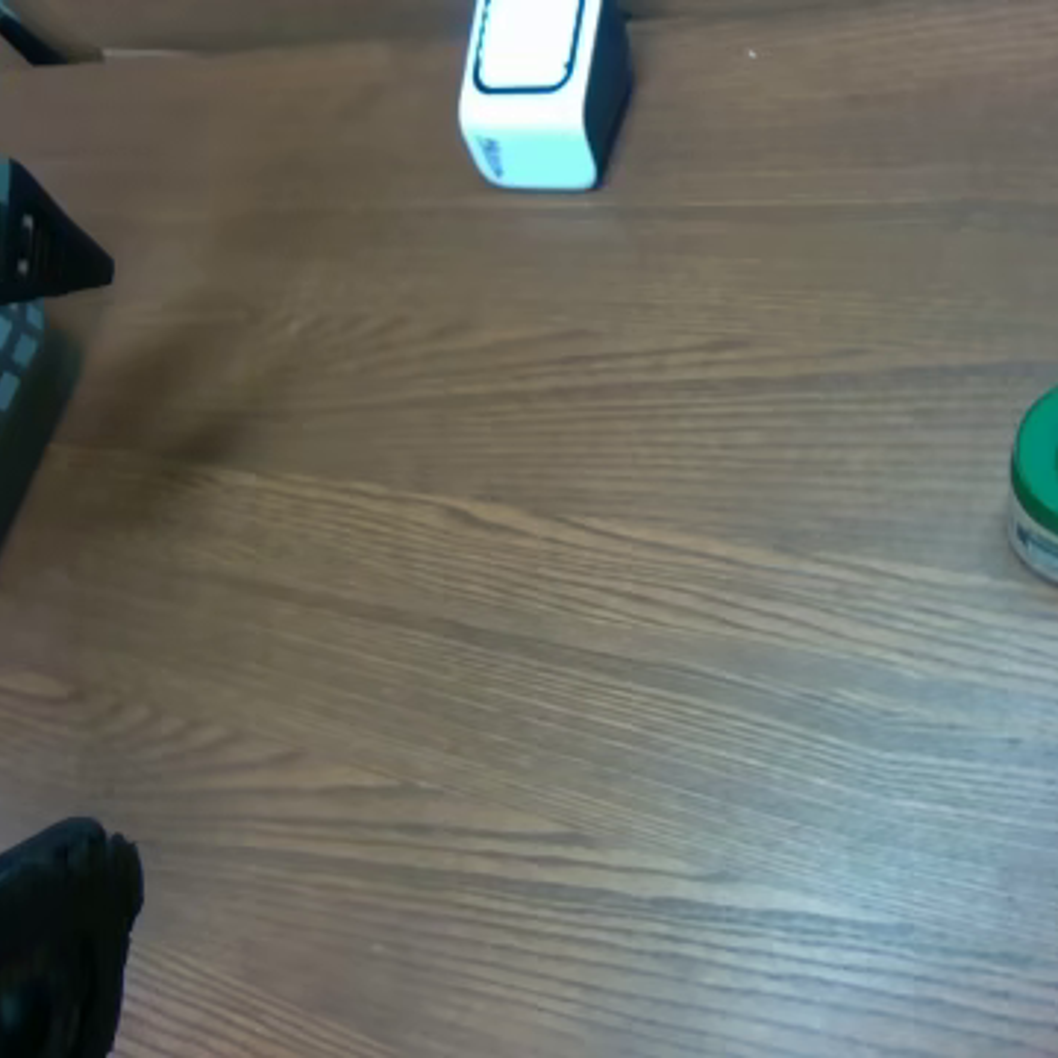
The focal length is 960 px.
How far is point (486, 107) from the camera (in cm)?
59.6
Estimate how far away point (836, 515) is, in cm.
48.9
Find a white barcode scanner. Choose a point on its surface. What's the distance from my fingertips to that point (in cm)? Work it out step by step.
Where the fingertips would meet: at (621, 875), depth ≈ 9.5 cm
White barcode scanner: at (551, 54), depth ≈ 58.3 cm
Ahead = object depth - fingertip depth = 58.3 - 9.5 = 48.8 cm
Right of the fingertips ≈ -4.4 cm
Down from the fingertips ≈ -32.4 cm
Total distance = √(ahead² + right² + down²) = √(48.8² + (-4.4)² + (-32.4)²) = 58.7 cm
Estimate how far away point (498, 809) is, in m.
0.490
